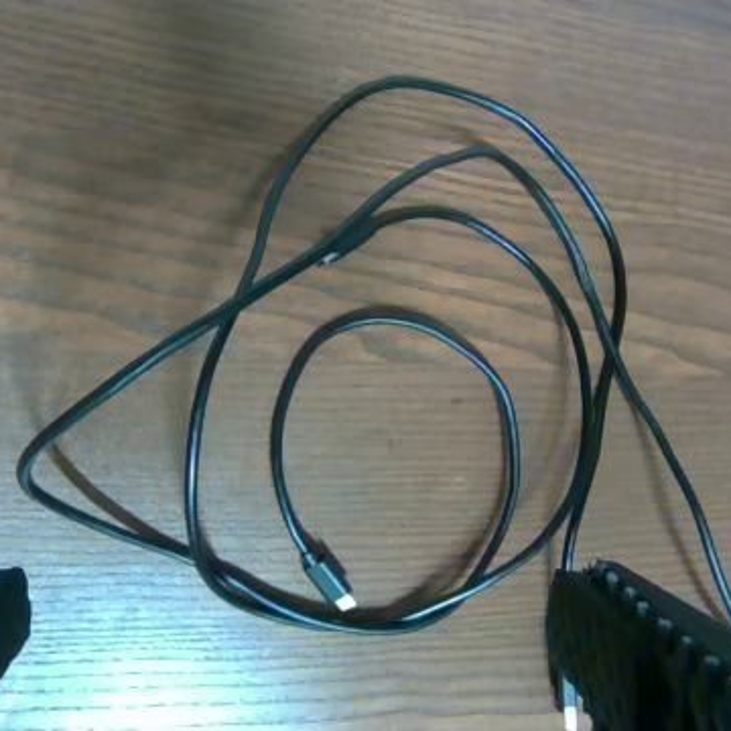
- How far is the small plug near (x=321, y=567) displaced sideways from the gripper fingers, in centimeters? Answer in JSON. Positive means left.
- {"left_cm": -1.2}
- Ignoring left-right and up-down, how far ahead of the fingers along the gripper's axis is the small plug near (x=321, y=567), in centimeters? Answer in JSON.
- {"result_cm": 14.2}
